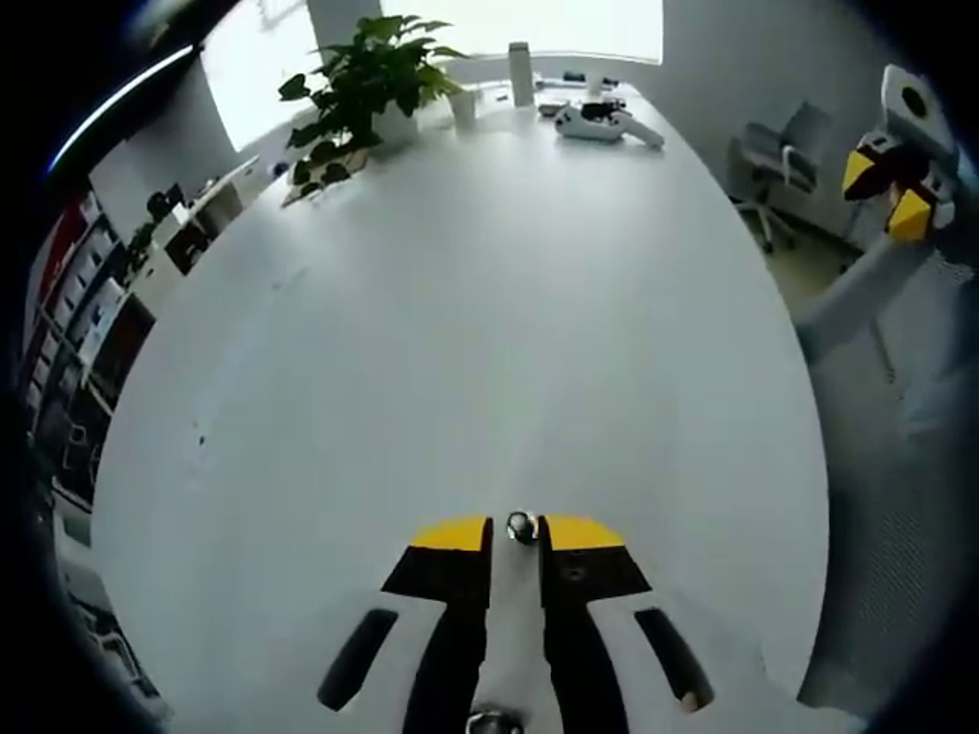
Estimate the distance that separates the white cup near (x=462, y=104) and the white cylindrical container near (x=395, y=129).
~0.209m
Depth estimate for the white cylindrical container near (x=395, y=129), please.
~0.540m
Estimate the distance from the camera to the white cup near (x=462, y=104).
~0.613m
